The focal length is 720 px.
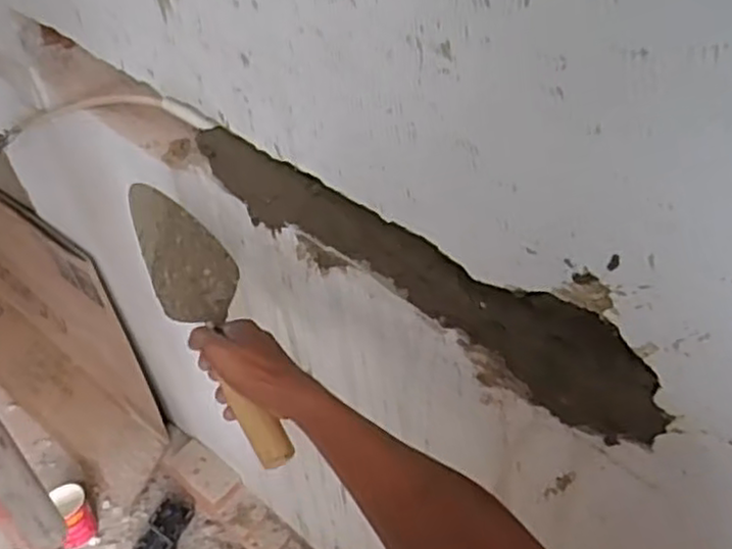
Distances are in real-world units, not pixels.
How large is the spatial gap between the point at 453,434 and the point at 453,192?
0.319 m

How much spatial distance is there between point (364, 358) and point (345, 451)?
8.84 inches

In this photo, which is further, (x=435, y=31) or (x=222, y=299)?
(x=222, y=299)

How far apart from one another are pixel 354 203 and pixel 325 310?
0.640 ft

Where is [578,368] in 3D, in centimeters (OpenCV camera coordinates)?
(15.2, 6.8, 52.3)

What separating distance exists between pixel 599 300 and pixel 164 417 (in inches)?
53.53

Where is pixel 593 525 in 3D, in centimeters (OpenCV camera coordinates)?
(19.8, 21.8, 63.6)

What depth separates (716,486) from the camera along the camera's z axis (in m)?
0.499

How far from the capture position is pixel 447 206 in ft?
1.667

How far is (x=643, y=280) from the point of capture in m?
0.425

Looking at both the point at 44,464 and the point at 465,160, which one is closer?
the point at 465,160

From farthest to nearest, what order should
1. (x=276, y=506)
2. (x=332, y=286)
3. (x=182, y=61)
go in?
(x=276, y=506), (x=332, y=286), (x=182, y=61)

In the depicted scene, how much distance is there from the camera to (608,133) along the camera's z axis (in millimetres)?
379

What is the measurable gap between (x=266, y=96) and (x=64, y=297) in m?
1.285

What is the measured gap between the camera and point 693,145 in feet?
1.146

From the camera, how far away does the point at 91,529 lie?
5.115 feet

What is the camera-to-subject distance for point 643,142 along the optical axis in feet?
1.208

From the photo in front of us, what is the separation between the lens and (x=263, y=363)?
0.592 m

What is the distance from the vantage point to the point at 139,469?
165.6 cm

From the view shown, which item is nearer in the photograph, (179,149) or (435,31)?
(435,31)

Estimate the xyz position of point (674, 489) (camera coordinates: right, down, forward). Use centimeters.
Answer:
(22.3, 15.6, 53.1)

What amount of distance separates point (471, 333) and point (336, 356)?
24.7 centimetres

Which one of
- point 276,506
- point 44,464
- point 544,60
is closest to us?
point 544,60
